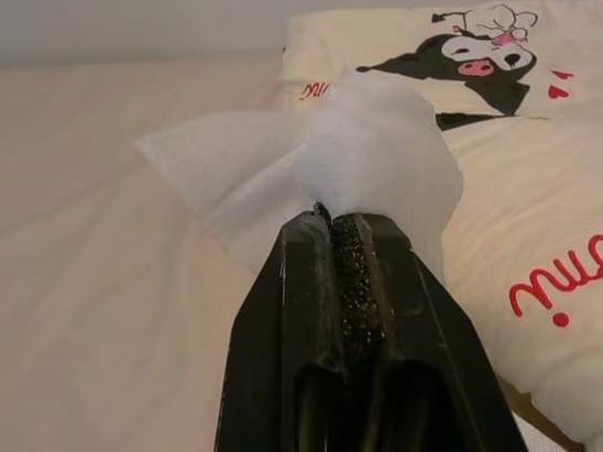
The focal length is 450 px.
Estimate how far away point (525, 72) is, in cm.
52.4
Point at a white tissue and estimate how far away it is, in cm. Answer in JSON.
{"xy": [369, 154], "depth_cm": 10.4}
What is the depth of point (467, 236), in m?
0.28
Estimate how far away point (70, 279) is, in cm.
43.3
